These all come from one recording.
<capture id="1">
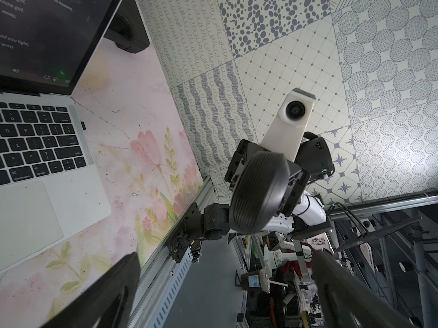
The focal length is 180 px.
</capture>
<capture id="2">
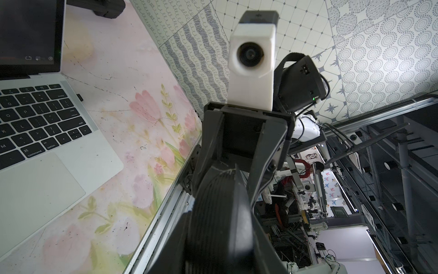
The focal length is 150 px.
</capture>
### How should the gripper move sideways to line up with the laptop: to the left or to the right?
left

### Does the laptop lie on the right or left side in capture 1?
left

